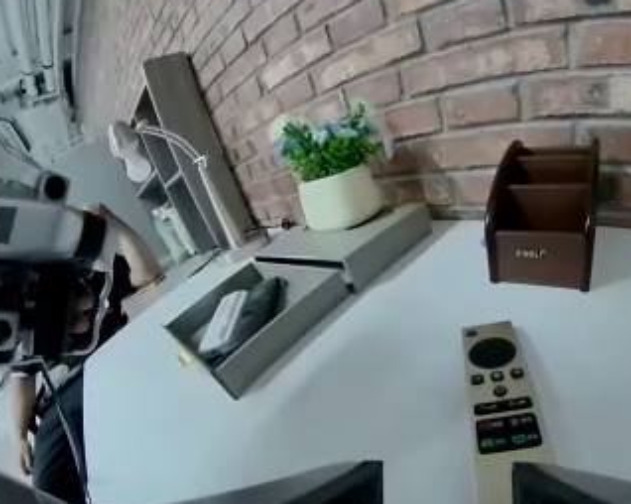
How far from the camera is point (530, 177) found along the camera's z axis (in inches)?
10.75

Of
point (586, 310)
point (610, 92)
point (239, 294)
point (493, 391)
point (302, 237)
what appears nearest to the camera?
point (493, 391)

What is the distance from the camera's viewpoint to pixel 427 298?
299 millimetres

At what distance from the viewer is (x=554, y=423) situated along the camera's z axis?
0.387ft

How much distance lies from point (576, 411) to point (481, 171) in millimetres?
370

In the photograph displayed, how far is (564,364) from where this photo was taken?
0.488 feet

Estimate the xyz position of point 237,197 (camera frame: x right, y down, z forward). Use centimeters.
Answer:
(-24.2, -16.7, 99.7)

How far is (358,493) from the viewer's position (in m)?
0.073

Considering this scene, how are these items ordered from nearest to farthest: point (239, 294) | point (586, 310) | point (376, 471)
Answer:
1. point (376, 471)
2. point (586, 310)
3. point (239, 294)

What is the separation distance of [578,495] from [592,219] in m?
0.234

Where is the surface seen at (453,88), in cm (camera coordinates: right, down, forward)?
(17.1, -23.9, 38.2)

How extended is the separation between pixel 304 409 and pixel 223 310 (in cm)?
24.1

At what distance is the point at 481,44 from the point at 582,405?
429 mm

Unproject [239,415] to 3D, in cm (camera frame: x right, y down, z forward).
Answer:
(-7.9, 14.4, 26.6)

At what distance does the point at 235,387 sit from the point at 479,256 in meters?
0.311

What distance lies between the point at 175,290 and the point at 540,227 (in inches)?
31.95

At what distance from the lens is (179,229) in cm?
120.0

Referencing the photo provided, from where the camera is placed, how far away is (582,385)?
127mm

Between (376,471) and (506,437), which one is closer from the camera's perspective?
(376,471)

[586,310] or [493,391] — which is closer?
[493,391]

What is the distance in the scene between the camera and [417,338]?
24.9 centimetres

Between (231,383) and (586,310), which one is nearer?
(586,310)

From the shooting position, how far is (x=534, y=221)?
0.251 meters
